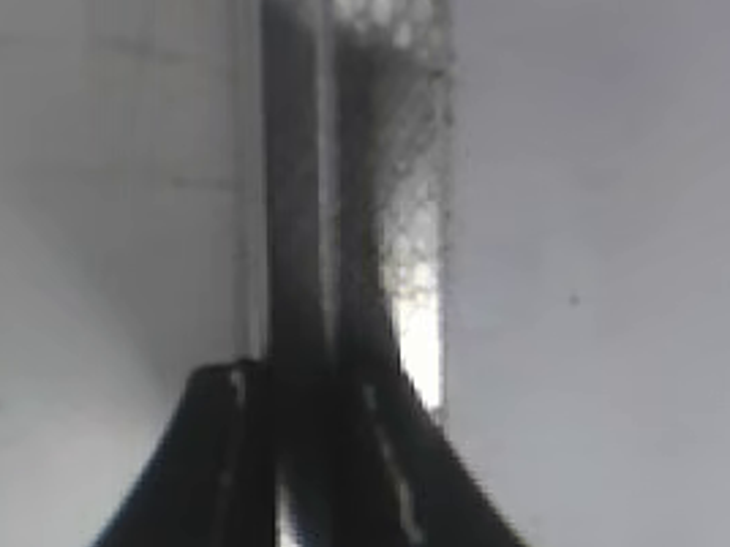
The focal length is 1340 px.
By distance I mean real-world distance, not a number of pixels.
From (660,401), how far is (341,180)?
0.124 feet

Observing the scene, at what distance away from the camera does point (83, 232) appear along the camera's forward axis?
117 mm

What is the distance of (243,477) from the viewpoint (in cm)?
9.9

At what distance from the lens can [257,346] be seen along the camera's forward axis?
0.13 meters

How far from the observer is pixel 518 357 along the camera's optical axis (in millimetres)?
126

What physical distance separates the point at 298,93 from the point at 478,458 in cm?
4.0

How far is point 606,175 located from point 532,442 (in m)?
0.03

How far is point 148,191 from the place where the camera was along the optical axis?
0.380 feet

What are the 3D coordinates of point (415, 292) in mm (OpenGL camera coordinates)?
(4, -2, -120)

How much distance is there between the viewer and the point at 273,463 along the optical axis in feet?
0.35

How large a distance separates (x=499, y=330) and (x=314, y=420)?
2.1 centimetres

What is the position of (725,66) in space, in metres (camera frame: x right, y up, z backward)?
(0.031, 0.018, -0.117)

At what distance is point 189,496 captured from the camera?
0.311 ft

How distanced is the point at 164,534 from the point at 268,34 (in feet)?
0.14

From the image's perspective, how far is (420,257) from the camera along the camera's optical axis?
0.389 feet

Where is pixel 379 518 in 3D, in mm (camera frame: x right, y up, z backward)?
(1, -16, -94)

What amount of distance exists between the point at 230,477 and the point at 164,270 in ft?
0.10

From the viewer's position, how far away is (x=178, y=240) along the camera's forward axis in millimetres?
118
